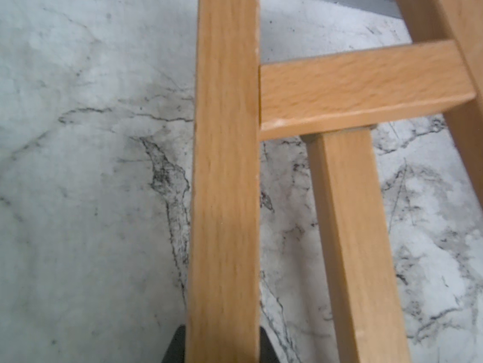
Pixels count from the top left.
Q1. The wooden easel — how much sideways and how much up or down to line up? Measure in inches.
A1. To aim the arm at the wooden easel, jog it 2.9 inches right and 2.9 inches up.

